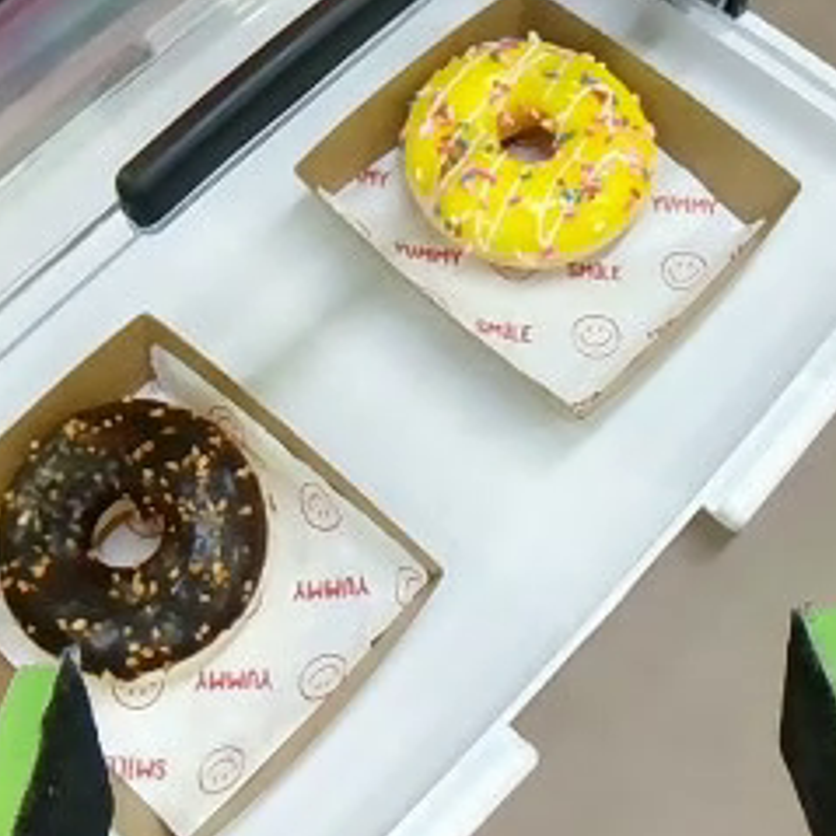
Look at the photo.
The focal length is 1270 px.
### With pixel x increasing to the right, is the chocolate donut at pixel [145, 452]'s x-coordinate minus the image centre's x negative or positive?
negative

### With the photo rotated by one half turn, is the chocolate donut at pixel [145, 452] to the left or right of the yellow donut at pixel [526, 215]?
right

